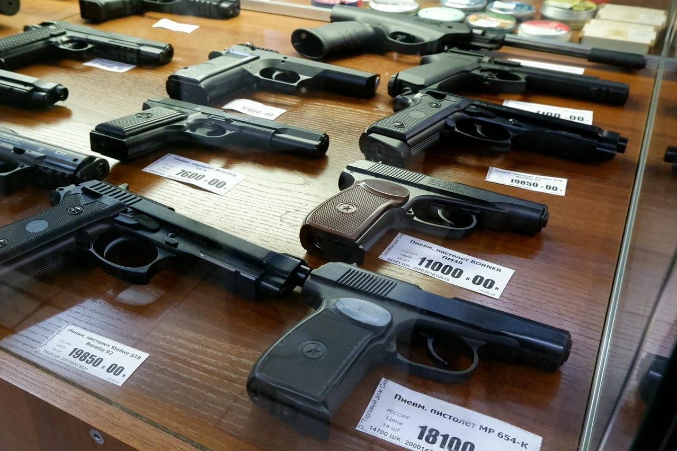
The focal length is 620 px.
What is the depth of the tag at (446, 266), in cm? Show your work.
Endpoints: (388, 245), (506, 285)
Actual size ≈ 8.7 cm
Size in pixels = √((506 − 388)² + (285 − 245)²) = 125 px
Depth = focal length × actual size ÷ size in pixels = 620 × 8.7 ÷ 125 = 43.2 cm
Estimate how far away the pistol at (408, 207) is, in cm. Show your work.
Endpoints: (306, 216), (548, 214)
Actual size ≈ 17.3 cm
Size in pixels = √((548 − 306)² + (216 − 214)²) = 242 px
Depth = focal length × actual size ÷ size in pixels = 620 × 17.3 ÷ 242 = 44.3 cm
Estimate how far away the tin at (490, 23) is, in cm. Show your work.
Endpoints: (466, 18), (516, 25)
Actual size ≈ 6.6 cm
Size in pixels = √((516 − 466)² + (25 − 18)²) = 50 px
Depth = focal length × actual size ÷ size in pixels = 620 × 6.6 ÷ 50 = 81.8 cm
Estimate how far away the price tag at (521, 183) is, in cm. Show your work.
Endpoints: (486, 175), (566, 188)
Actual size ≈ 6.8 cm
Size in pixels = √((566 − 486)² + (188 − 175)²) = 81 px
Depth = focal length × actual size ÷ size in pixels = 620 × 6.8 ÷ 81 = 52.0 cm
